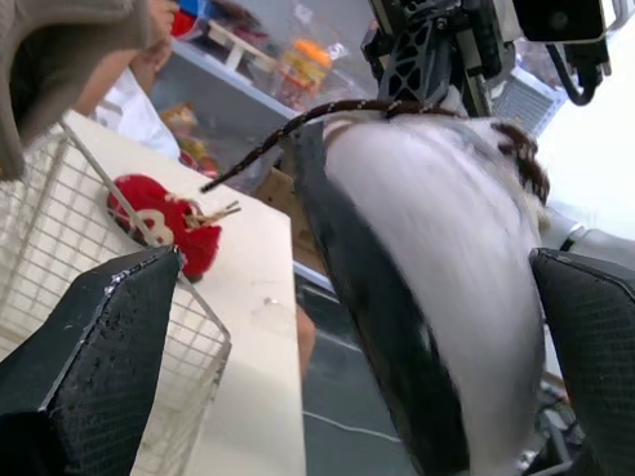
From the lens, pixel (541, 341) is about 95mm away.
The actual distance between pixel (416, 218) and pixel (541, 341) is close to 33mm.
Pixel (383, 12) appears at a camera distance of 223mm.
The z-distance from the camera to pixel (416, 218) is 92mm.
The range from the camera to pixel (115, 7) is 184mm.
The camera is separated from pixel (22, 145) by 203mm.
By my estimate, pixel (434, 99) is 226mm from the camera.
